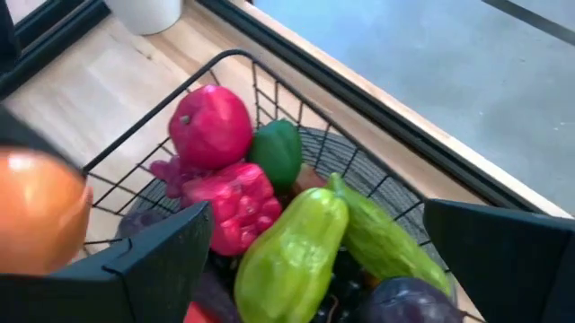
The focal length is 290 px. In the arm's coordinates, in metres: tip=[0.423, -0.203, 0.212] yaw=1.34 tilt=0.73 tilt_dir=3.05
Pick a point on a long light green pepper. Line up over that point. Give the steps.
Long light green pepper: at (287, 256)
Going straight down, the gripper lands at: (323, 237)
Error right in the image ≈ -0.023 m
Error up in the image ≈ -0.012 m
Image right, in the arm's axes = (cos(yaw), sin(yaw)) = (cos(1.34), sin(1.34)) = (0.229, 0.973)
Image up, in the arm's axes = (-sin(yaw), cos(yaw)) = (-0.973, 0.229)
Move = error right * image right + error up * image up = -0.023 * (0.229, 0.973) + (-0.012) * (-0.973, 0.229) = (0.006, -0.025) m
Goal = tip + move = (0.423, -0.203) + (0.006, -0.025) = (0.429, -0.228) m
Distance to move = sqrt(0.006^2 + (-0.025)^2) = 0.026 m
Lined up before the move (within 0.02 m)? 0.026 >= 0.02, so no
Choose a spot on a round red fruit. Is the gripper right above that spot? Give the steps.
Round red fruit: at (210, 126)
Going straight down, the gripper lands at: (323, 237)
Error right in the image ≈ -0.082 m
Error up in the image ≈ 0.081 m
Image right, in the arm's axes = (cos(yaw), sin(yaw)) = (cos(1.34), sin(1.34)) = (0.229, 0.973)
Image up, in the arm's axes = (-sin(yaw), cos(yaw)) = (-0.973, 0.229)
Move = error right * image right + error up * image up = -0.082 * (0.229, 0.973) + 0.081 * (-0.973, 0.229) = (-0.098, -0.061) m
Goal = tip + move = (0.423, -0.203) + (-0.098, -0.061) = (0.325, -0.264) m
Distance to move = sqrt((-0.098)^2 + (-0.061)^2) = 0.115 m
Lined up (within 0.02 m)? 0.115 >= 0.02, so no
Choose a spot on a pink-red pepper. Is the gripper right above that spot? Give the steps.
Pink-red pepper: at (235, 205)
Going straight down, the gripper lands at: (323, 237)
Error right in the image ≈ -0.062 m
Error up in the image ≈ 0.023 m
Image right, in the arm's axes = (cos(yaw), sin(yaw)) = (cos(1.34), sin(1.34)) = (0.229, 0.973)
Image up, in the arm's axes = (-sin(yaw), cos(yaw)) = (-0.973, 0.229)
Move = error right * image right + error up * image up = -0.062 * (0.229, 0.973) + 0.023 * (-0.973, 0.229) = (-0.037, -0.055) m
Goal = tip + move = (0.423, -0.203) + (-0.037, -0.055) = (0.386, -0.258) m
Distance to move = sqrt((-0.037)^2 + (-0.055)^2) = 0.066 m
Lined up (within 0.02 m)? 0.066 >= 0.02, so no
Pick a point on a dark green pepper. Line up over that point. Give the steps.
Dark green pepper: at (278, 152)
Going straight down, the gripper lands at: (323, 237)
Error right in the image ≈ -0.035 m
Error up in the image ≈ 0.071 m
Image right, in the arm's axes = (cos(yaw), sin(yaw)) = (cos(1.34), sin(1.34)) = (0.229, 0.973)
Image up, in the arm's axes = (-sin(yaw), cos(yaw)) = (-0.973, 0.229)
Move = error right * image right + error up * image up = -0.035 * (0.229, 0.973) + 0.071 * (-0.973, 0.229) = (-0.077, -0.018) m
Goal = tip + move = (0.423, -0.203) + (-0.077, -0.018) = (0.346, -0.221) m
Distance to move = sqrt((-0.077)^2 + (-0.018)^2) = 0.079 m
Lined up before the move (within 0.02 m)? 0.079 >= 0.02, so no
